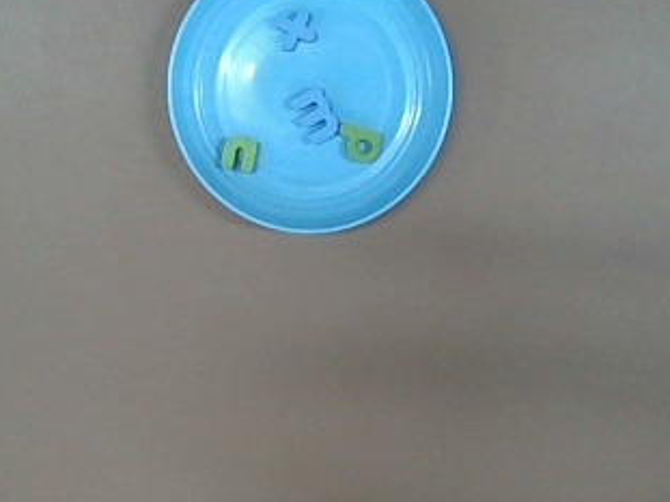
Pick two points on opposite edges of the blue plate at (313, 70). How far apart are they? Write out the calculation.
Physical span ≈ 19.8 cm
Edges: (169, 87), (451, 87)
Apparent span = 451 − 169 = 282 px
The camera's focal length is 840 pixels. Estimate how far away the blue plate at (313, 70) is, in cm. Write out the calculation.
Depth = focal length × physical span ÷ apparent span = 840 × 19.8 ÷ 282 = 59.0 cm
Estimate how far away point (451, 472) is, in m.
0.68
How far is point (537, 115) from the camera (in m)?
0.62
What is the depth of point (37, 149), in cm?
60.4
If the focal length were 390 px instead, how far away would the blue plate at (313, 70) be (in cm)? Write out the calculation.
Depth = focal length × physical span ÷ apparent span = 390 × 19.8 ÷ 282 = 27.4 cm
